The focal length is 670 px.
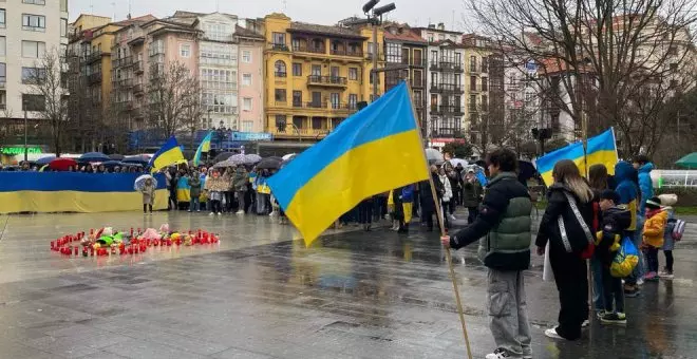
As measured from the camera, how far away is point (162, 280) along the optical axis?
33.1ft

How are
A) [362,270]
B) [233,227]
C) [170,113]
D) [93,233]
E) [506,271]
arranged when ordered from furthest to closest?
[170,113], [233,227], [93,233], [362,270], [506,271]

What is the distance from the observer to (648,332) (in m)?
6.95

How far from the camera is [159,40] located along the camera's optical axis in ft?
233

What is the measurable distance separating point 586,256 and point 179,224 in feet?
48.9

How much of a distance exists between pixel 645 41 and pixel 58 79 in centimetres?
5196

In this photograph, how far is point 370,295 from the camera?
29.2 feet

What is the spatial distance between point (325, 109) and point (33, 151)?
103 ft

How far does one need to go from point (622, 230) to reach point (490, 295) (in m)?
2.35

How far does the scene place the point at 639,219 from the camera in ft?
30.5

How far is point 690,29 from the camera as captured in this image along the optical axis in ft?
71.6

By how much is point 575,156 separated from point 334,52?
69026 millimetres

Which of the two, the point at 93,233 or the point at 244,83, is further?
the point at 244,83

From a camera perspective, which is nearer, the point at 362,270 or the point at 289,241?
the point at 362,270

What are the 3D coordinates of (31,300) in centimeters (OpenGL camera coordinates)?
(-407, -155, -865)

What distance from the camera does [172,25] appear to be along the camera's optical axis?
70.9 metres

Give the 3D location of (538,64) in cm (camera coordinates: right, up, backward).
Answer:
(681, 412, -2422)

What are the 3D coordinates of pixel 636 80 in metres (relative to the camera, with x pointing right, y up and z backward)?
(10.10, 3.46, -23.64)

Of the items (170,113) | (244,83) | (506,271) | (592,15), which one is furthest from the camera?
(244,83)

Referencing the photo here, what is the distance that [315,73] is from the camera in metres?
77.4

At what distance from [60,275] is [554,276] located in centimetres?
763

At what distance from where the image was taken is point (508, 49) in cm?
2352

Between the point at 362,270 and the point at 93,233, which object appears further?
the point at 93,233
